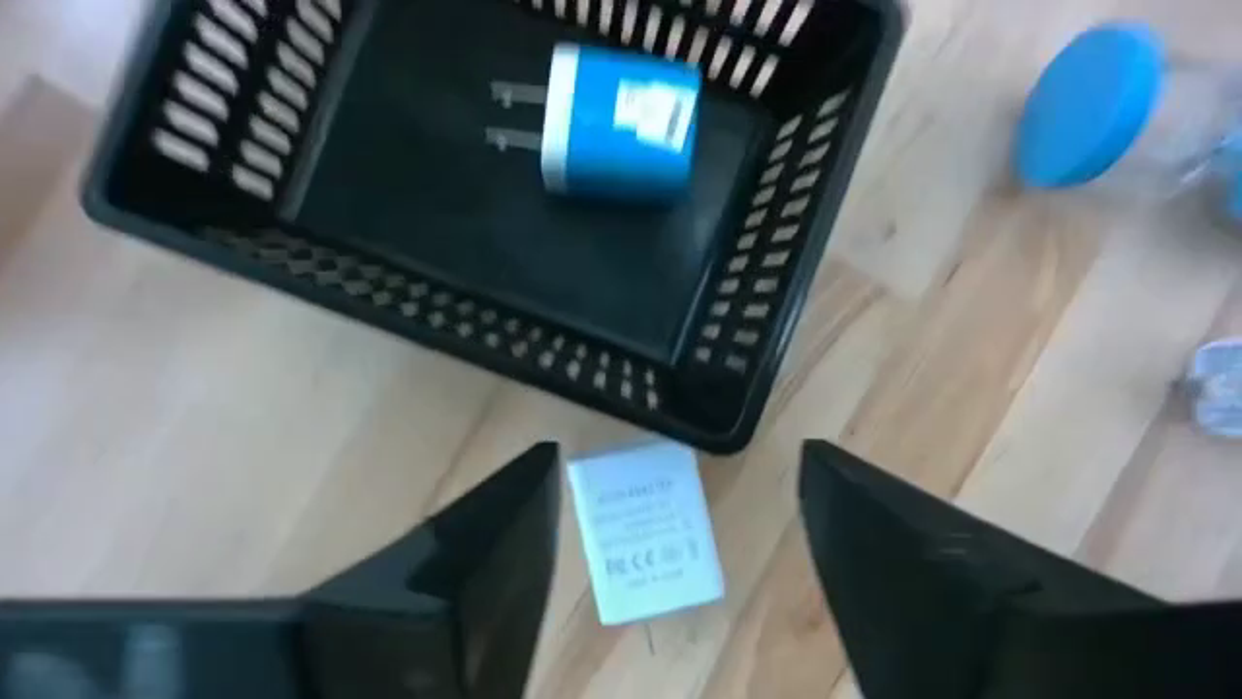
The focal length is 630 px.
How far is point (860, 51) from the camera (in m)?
0.14
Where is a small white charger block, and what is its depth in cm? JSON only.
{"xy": [645, 534], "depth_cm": 17.1}
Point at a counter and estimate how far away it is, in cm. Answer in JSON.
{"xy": [158, 428], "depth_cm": 18.7}
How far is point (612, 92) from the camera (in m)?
0.15
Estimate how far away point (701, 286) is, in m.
0.19
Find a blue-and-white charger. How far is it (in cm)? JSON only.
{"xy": [618, 121], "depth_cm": 15.6}
